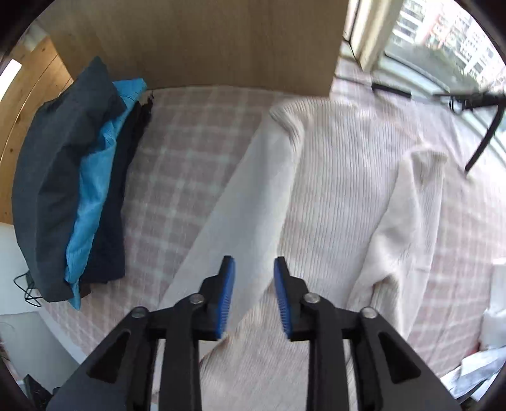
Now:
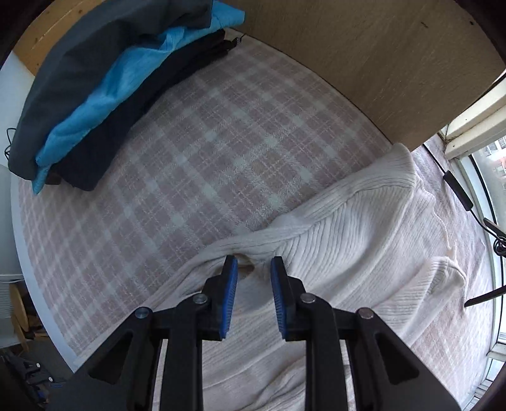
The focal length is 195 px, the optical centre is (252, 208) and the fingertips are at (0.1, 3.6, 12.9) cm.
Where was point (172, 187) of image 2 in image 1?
[179, 236]
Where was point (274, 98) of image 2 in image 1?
[206, 125]
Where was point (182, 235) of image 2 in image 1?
[206, 263]
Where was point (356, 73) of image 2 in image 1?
[252, 64]
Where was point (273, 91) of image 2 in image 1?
[202, 120]
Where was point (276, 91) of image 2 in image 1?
[204, 119]
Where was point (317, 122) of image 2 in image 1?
[247, 122]
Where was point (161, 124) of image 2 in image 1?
[140, 198]
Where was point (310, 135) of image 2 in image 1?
[249, 135]
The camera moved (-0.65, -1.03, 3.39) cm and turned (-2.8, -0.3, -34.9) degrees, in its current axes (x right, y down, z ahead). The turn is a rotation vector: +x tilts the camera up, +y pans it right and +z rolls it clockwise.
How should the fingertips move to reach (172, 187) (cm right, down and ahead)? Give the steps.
Match in image 1: (179, 236)
Lens distortion: small
Corrected for the turn = (179, 236) rotated by (2.8, 0.3, 34.9) degrees = (180, 181)
Disparity in x = 180 − 172 = 8 px, too small to triangulate
Depth by eye ≈ 14.7 cm
Right of the camera ≈ -6.4 cm
Down from the camera ≈ -1.7 cm
From the fingertips = (right, down, depth) − fingertips = (-6.4, -1.7, 14.7) − (0.1, 3.6, 12.9) = (-6.5, -5.3, 1.8) cm
Between the fingers? no
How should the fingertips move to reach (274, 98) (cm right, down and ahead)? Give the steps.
Match in image 1: (206, 125)
Lens distortion: too large to triangulate
Depth by eye ≈ 16.3 cm
Right of the camera ≈ 2.1 cm
Down from the camera ≈ -10.5 cm
From the fingertips = (right, down, depth) − fingertips = (2.1, -10.5, 16.3) − (0.1, 3.6, 12.9) = (2.0, -14.1, 3.4) cm
Between the fingers? no
